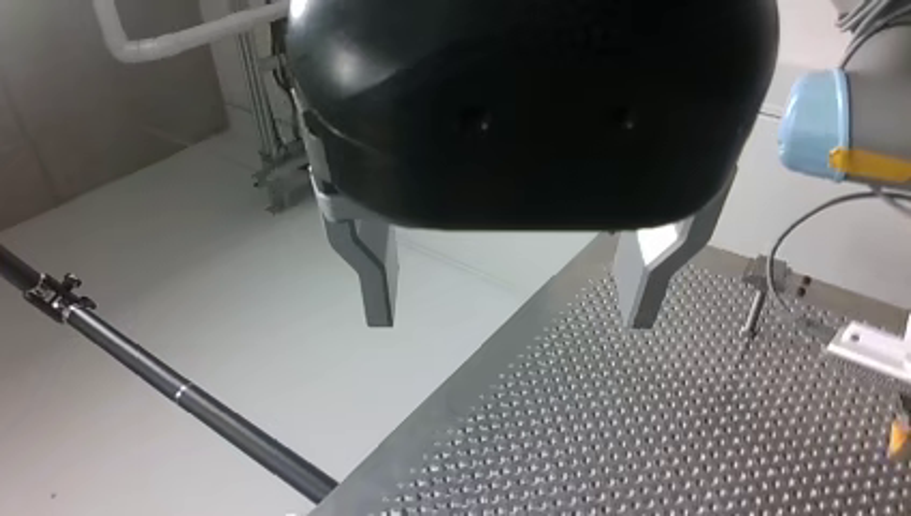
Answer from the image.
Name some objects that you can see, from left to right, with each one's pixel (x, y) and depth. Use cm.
metal stand: [56, 299]; 90.2 cm
white pipe: [155, 48]; 184.0 cm
metal stand: [282, 175]; 231.8 cm

